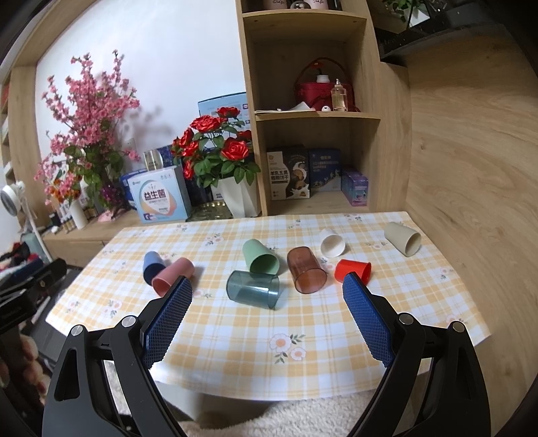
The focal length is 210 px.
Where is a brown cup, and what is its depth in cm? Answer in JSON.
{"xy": [309, 275], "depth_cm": 39.8}
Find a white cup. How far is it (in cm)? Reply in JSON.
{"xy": [333, 244], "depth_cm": 51.6}
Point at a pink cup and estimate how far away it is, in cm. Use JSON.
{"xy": [182, 267], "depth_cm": 45.5}
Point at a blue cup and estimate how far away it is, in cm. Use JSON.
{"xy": [154, 264], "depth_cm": 45.0}
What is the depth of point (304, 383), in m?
0.245
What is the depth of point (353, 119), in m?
0.782
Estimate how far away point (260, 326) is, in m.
0.356
